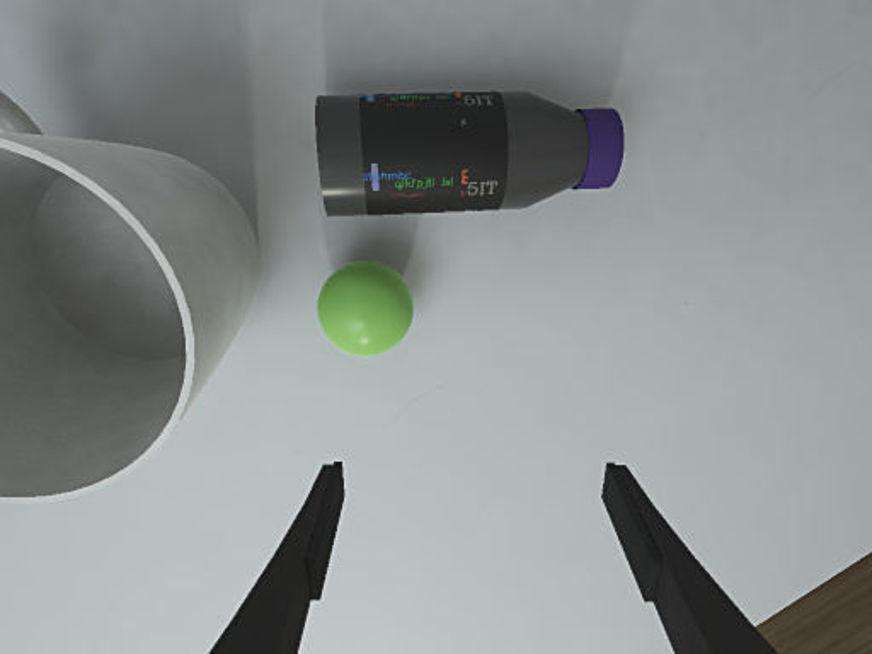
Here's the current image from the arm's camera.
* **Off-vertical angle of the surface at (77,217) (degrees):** 90 deg
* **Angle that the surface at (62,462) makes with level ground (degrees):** 89 deg
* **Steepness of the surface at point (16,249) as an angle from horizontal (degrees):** 86 deg
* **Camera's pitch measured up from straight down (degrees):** 19 deg
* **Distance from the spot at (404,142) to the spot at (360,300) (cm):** 6.0 cm
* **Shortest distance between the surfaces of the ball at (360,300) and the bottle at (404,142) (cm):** 1.9 cm
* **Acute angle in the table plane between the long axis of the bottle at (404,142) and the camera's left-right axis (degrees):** 2 deg
